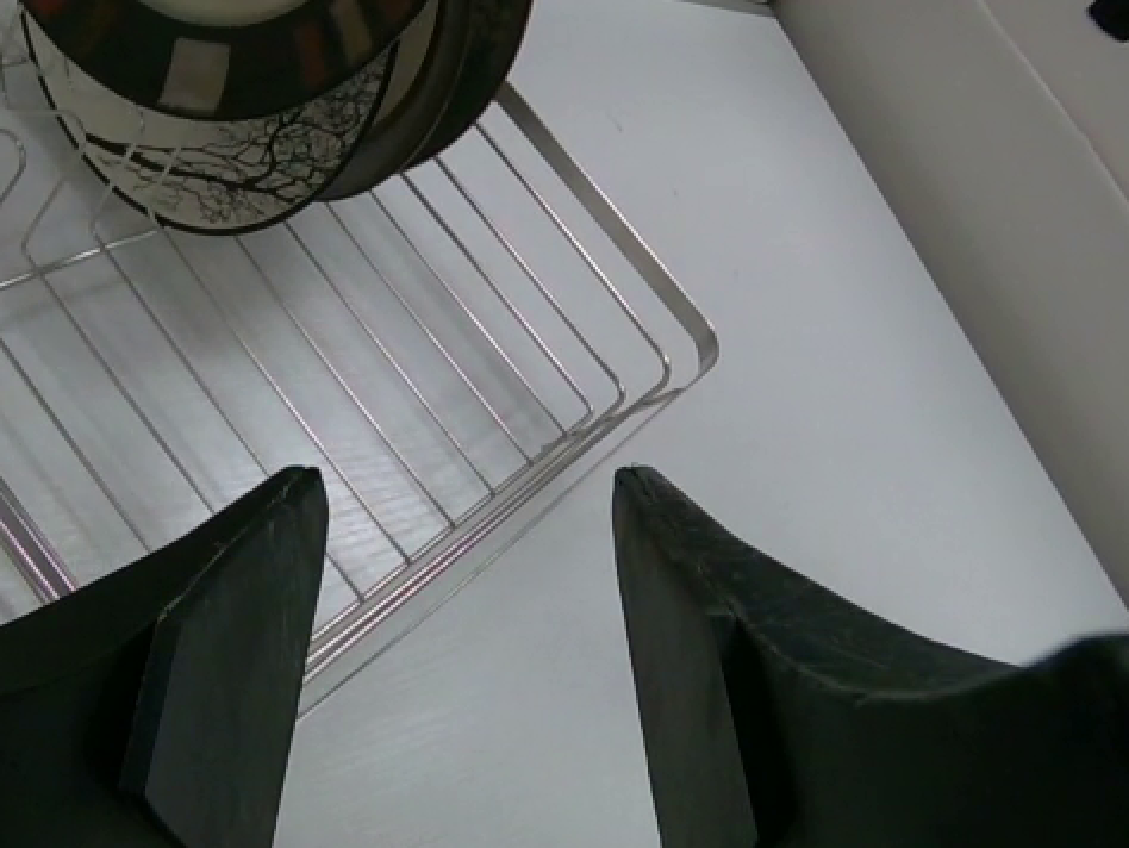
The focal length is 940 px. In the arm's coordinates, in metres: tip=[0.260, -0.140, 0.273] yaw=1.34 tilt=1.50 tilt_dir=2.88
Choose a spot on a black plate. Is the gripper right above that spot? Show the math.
Black plate: at (196, 70)
Where the gripper would land: (157, 785)
Error right in the image ≈ -0.055 m, ignoring height (the point only appears right of the landing spot because of the viewpoint)
Error up in the image ≈ 0.205 m
Image right, in the arm's axes = (cos(yaw), sin(yaw)) = (cos(1.34), sin(1.34)) = (0.229, 0.973)
Image up, in the arm's axes = (-sin(yaw), cos(yaw)) = (-0.973, 0.229)
Move = error right · image right + error up · image up = -0.055 · (0.229, 0.973) + 0.205 · (-0.973, 0.229) = (-0.212, -0.007) m
Target = tip + move = (0.260, -0.140) + (-0.212, -0.007) = (0.048, -0.147) m
Length of the move = √((-0.212)² + (-0.007)²) = 0.212 m
Lined up (within 0.02 m)? 0.212 ≥ 0.02, so no
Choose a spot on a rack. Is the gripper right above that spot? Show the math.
Rack: at (444, 337)
Where the gripper would land: (157, 785)
Error right in the image ≈ 0.104 m
Error up in the image ≈ 0.239 m
Image right, in the arm's axes = (cos(yaw), sin(yaw)) = (cos(1.34), sin(1.34)) = (0.229, 0.973)
Image up, in the arm's axes = (-sin(yaw), cos(yaw)) = (-0.973, 0.229)
Move = error right · image right + error up · image up = 0.104 · (0.229, 0.973) + 0.239 · (-0.973, 0.229) = (-0.209, 0.156) m
Target = tip + move = (0.260, -0.140) + (-0.209, 0.156) = (0.051, 0.016) m
Length of the move = √((-0.209)² + 0.156²) = 0.261 m
Lined up (within 0.02 m)? 0.261 ≥ 0.02, so no
